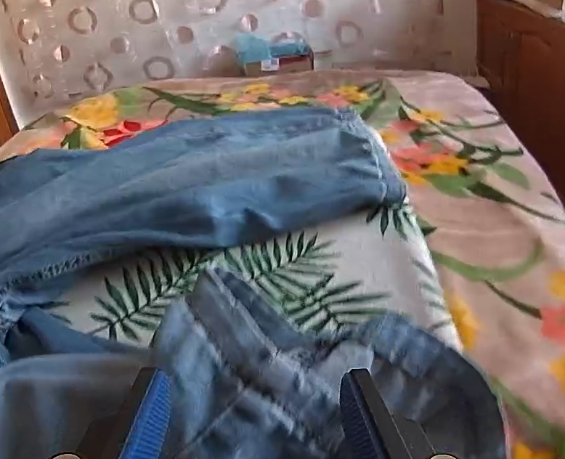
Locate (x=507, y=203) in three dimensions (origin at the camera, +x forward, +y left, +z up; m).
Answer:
(0.688, -0.376, 0.049)

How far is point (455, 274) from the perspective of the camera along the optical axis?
56.3 cm

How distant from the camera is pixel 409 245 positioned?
0.844ft

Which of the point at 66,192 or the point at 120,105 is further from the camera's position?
the point at 120,105

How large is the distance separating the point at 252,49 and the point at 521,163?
130.5cm

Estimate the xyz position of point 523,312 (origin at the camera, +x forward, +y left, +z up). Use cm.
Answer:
(48.9, -29.6, -9.5)

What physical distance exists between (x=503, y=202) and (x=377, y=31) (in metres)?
1.319

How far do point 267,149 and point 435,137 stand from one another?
680mm

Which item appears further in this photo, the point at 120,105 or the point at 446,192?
the point at 120,105

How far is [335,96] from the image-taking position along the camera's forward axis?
1149 millimetres

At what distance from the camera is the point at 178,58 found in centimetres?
185.3

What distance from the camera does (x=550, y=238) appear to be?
60.6cm

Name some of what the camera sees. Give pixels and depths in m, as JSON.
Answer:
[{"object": "small box", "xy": [277, 55], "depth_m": 1.728}]

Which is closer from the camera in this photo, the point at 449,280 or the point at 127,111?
the point at 449,280

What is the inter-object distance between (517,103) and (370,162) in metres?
1.547

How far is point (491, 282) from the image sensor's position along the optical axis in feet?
1.780

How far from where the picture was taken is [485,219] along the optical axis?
65.8cm

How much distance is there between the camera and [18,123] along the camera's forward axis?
2012mm
